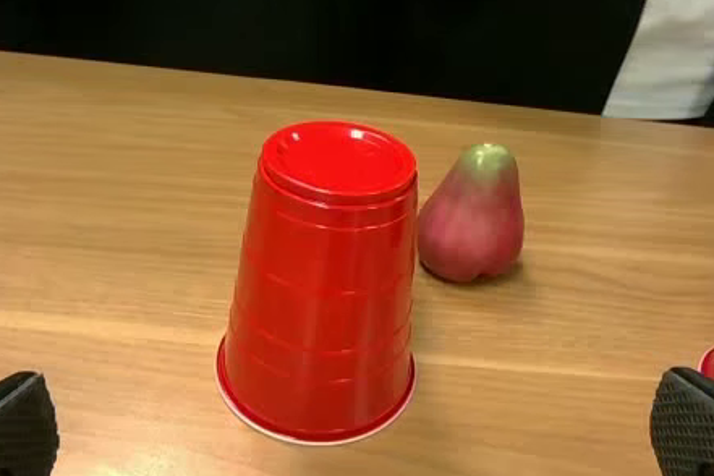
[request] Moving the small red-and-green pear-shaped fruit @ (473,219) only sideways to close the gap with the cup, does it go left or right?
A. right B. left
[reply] B
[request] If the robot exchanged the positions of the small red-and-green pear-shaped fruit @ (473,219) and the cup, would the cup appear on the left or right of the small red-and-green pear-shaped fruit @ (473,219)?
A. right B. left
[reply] A
